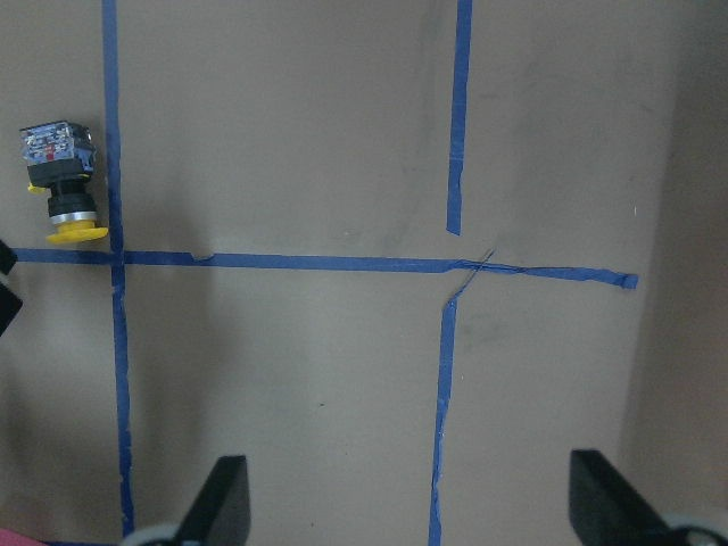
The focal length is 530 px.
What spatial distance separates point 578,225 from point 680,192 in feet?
0.24

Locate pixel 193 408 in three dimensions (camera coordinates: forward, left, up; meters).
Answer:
(0.401, 0.130, -0.102)

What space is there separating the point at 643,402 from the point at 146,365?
0.37 meters

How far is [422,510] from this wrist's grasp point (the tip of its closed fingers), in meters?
0.28

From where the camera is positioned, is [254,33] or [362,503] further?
[362,503]

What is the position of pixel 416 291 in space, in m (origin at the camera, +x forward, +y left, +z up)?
(0.384, -0.037, -0.012)

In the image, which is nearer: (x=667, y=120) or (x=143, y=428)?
(x=667, y=120)

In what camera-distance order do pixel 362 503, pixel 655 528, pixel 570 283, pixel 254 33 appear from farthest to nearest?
pixel 362 503 → pixel 570 283 → pixel 254 33 → pixel 655 528

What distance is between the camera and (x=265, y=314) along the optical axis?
0.39 meters

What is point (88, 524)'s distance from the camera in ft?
1.37

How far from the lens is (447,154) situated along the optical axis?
1.209ft

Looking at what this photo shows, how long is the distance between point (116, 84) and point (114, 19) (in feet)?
0.14

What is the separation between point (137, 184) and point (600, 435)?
38.8 cm

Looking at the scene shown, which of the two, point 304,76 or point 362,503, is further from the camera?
point 362,503

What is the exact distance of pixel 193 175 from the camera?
373 mm

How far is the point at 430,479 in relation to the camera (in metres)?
0.41

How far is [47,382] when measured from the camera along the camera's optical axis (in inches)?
15.74

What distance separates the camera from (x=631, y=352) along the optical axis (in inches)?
15.33

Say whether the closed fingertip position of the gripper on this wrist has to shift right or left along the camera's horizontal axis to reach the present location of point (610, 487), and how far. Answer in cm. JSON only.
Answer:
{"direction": "right", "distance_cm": 4.5}

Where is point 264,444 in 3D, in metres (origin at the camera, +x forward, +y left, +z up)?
(0.405, 0.077, -0.130)

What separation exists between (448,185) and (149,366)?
0.26 metres

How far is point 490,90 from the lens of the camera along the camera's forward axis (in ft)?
1.19

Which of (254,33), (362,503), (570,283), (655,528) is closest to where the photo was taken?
(655,528)

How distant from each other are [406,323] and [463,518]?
163 millimetres

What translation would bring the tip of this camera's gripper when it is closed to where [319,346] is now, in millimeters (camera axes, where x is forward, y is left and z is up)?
(231, 47, 5)

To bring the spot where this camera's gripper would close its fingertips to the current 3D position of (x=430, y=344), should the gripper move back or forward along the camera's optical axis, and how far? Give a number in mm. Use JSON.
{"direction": "forward", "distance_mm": 230}

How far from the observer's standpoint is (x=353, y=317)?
388mm
